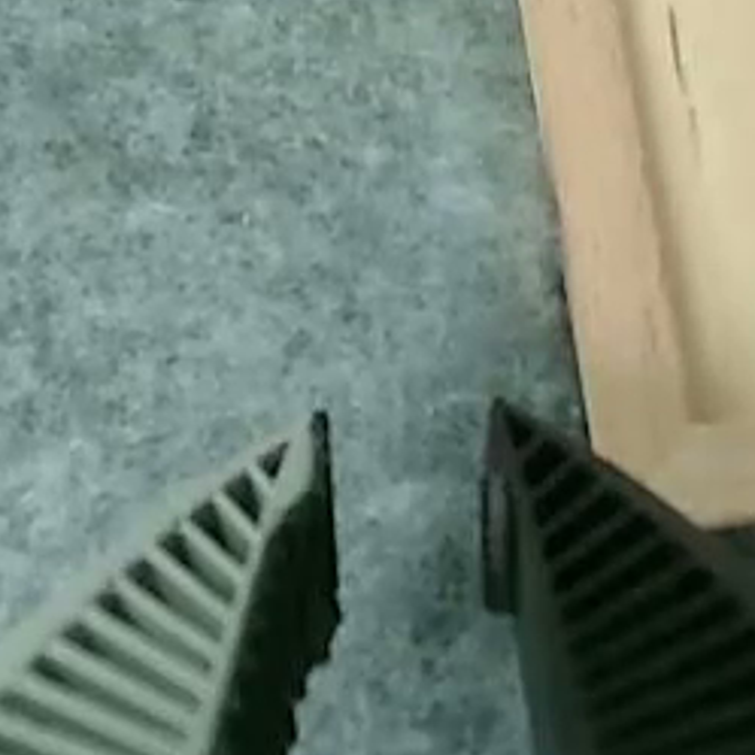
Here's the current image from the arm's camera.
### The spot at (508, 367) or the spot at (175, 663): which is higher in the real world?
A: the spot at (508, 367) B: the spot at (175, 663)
B

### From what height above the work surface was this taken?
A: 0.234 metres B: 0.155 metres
B

